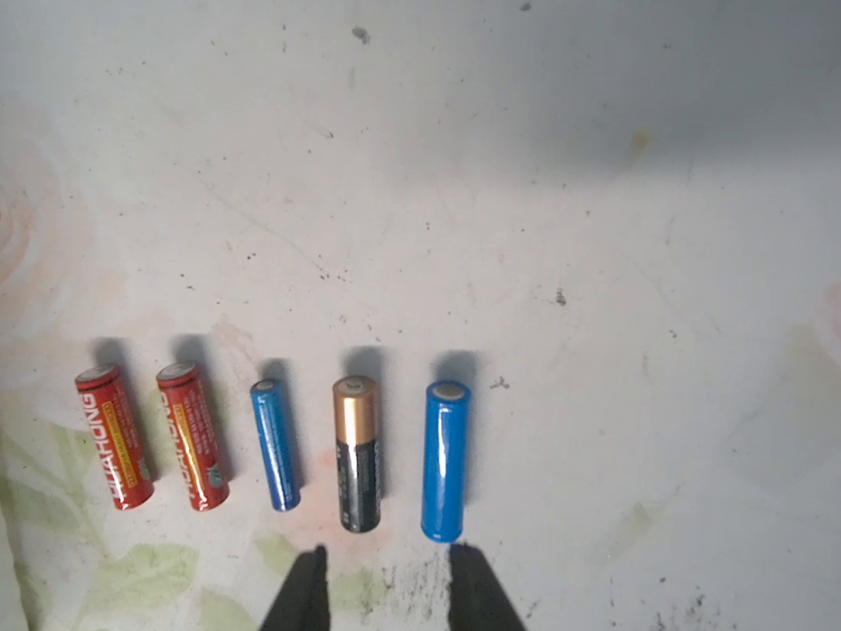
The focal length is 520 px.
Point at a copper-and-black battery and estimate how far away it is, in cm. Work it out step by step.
Position in the image: (355, 393)
Opposite edges: (355, 375), (358, 532)
Apparent size = sqrt((358 - 355)^2 + (532 - 375)^2) = 157 px
True size ≈ 5.1 cm
Depth = focal length * true size / apparent size = 520 * 5.1 / 157 = 16.9 cm
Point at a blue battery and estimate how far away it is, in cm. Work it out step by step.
Position in the image: (448, 399)
Opposite edges: (441, 542), (448, 380)
Apparent size = sqrt((448 - 441)^2 + (542 - 380)^2) = 162 px
True size ≈ 5.2 cm
Depth = focal length * true size / apparent size = 520 * 5.2 / 162 = 16.7 cm
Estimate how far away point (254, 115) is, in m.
0.15
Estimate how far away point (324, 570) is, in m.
0.09
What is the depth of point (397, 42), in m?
0.14
